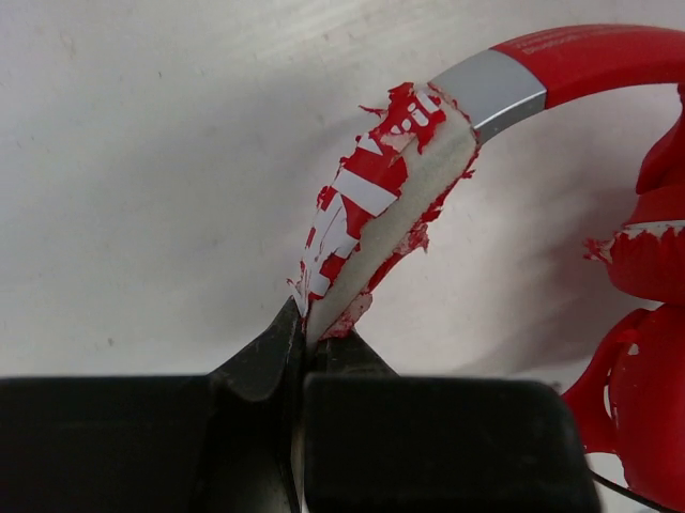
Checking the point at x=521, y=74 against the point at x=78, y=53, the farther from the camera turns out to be the point at x=78, y=53.
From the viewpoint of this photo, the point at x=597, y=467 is 237 millimetres away.
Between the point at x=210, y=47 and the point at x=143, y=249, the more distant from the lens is the point at x=143, y=249.
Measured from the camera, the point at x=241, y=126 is 156 millimetres away.
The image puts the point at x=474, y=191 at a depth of 173 millimetres.
